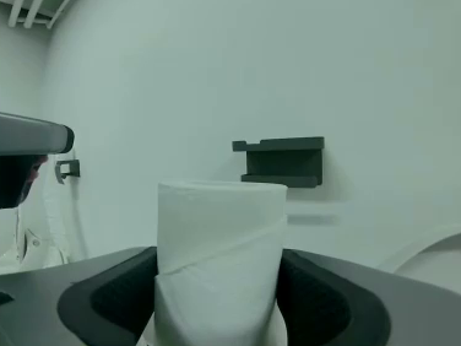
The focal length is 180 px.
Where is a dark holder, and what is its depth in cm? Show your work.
Pixel: (282, 161)
Opposite edges: (247, 161), (321, 161)
Span in the image = 321 - 247 = 74 px
Actual span ≈ 16.4 cm
Distance from the camera = focal length * actual span / span in the image = 180 * 16.4 / 74 = 39.9 cm
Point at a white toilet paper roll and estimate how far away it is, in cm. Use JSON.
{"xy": [220, 301], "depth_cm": 6.7}
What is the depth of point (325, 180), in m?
0.366
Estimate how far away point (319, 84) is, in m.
0.362
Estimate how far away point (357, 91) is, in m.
0.325
